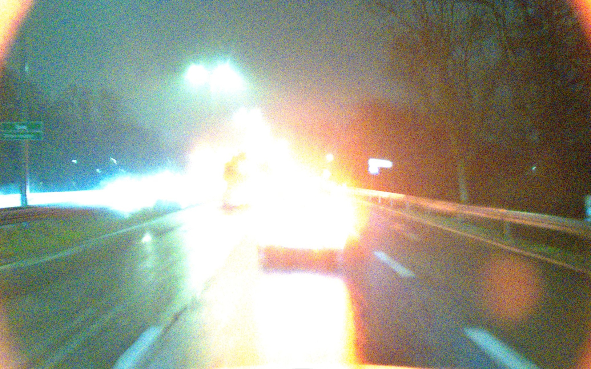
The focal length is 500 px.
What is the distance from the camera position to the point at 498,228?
1710cm

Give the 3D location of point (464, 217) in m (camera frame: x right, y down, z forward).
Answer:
(6.70, 1.42, 20.23)

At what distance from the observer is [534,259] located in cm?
1032

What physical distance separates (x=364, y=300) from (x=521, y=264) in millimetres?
4695

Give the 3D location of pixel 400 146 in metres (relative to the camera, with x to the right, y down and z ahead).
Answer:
(7.93, -2.65, 39.60)

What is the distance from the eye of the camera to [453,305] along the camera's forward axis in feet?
20.9

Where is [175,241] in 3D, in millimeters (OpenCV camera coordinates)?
(-3215, 1471, 12774)

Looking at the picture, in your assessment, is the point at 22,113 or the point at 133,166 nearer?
the point at 22,113

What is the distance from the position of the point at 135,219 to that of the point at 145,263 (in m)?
9.73

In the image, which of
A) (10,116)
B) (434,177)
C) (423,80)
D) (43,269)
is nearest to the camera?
(43,269)

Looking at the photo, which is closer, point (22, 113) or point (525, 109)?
point (22, 113)

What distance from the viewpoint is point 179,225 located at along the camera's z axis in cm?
1629

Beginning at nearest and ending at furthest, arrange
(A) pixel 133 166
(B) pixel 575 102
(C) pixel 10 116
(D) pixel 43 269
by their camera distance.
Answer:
(D) pixel 43 269
(C) pixel 10 116
(B) pixel 575 102
(A) pixel 133 166

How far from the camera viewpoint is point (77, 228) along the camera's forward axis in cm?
1422

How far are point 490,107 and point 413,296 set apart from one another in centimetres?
1503

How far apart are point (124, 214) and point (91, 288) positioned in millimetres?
11571

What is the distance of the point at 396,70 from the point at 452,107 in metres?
2.85

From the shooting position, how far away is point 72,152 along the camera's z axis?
41.7 ft

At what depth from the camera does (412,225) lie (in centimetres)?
1830

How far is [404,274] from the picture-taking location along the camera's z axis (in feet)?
27.8

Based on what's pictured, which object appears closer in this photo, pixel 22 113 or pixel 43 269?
pixel 43 269

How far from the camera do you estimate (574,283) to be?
794cm

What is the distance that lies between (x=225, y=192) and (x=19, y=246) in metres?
16.7
